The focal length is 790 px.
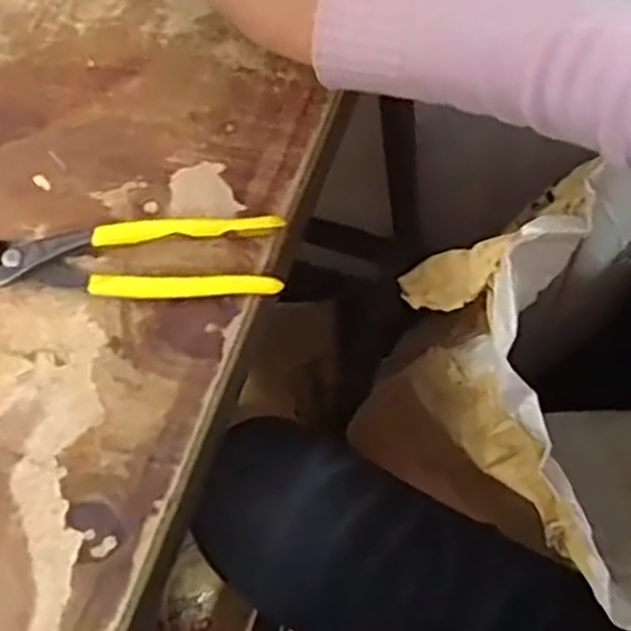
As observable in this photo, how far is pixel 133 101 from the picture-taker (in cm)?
51.4

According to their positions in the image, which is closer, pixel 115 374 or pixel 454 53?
pixel 454 53

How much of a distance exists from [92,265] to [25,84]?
14.0cm

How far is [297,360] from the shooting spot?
115.0 centimetres

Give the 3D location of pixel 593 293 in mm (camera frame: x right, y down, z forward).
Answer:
(317, -25, 862)

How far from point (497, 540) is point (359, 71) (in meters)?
0.293

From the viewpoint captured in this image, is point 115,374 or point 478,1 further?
point 115,374

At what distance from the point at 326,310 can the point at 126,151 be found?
27.14 inches

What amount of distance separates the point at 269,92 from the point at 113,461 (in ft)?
0.790

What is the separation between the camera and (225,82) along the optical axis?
0.509m

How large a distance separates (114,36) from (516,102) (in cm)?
28.0

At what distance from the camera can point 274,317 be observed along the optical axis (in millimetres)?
1140

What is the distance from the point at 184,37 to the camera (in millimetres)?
526

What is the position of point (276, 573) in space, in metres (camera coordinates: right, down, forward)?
(-0.020, 0.149, 0.468)

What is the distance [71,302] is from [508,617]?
12.51 inches

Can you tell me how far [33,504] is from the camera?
0.440 meters

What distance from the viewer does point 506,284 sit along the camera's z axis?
0.468m

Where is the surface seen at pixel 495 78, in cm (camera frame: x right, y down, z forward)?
(9.4, -12.3, 39.8)

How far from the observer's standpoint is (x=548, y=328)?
2.982ft

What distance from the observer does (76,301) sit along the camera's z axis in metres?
0.474
